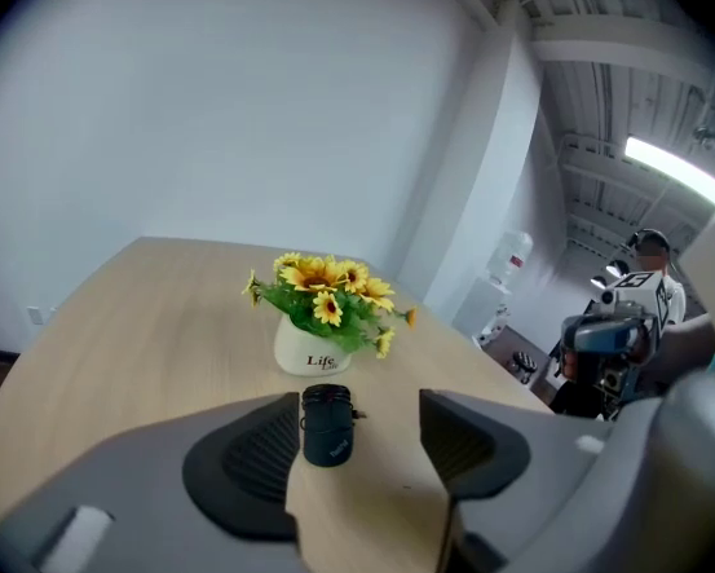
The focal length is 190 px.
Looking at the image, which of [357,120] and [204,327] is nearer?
[204,327]

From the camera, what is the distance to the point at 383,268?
114.9 cm

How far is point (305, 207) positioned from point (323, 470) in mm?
831

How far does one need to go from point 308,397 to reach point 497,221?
141.3cm

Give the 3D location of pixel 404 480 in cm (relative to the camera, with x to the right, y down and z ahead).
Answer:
(5.6, 22.3, 16.3)

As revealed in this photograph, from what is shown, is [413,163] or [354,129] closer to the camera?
[354,129]

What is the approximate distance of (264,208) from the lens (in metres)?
0.70

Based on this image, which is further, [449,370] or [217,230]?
[217,230]

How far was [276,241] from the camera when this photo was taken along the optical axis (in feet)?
2.54

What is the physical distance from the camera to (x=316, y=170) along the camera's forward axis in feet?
2.38

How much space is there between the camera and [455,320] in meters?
1.60

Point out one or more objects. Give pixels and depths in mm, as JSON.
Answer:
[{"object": "mouse", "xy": [326, 426], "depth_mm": 172}]

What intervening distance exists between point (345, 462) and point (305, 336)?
0.524ft

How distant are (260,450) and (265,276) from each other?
521 mm

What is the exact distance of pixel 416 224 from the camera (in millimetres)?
1121

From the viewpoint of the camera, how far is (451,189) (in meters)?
0.96

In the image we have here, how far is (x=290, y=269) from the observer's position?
9.29 inches

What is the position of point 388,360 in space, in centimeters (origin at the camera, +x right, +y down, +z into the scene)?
(6.1, 14.2, 36.0)
